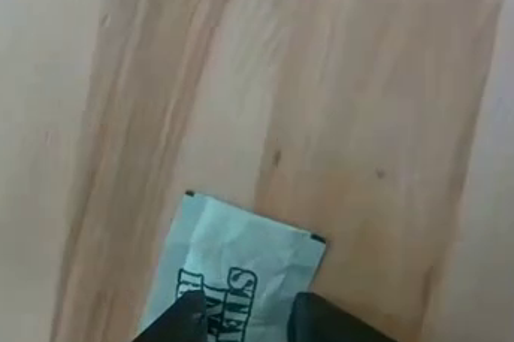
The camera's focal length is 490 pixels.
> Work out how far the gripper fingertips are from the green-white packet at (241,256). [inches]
0.5 inches
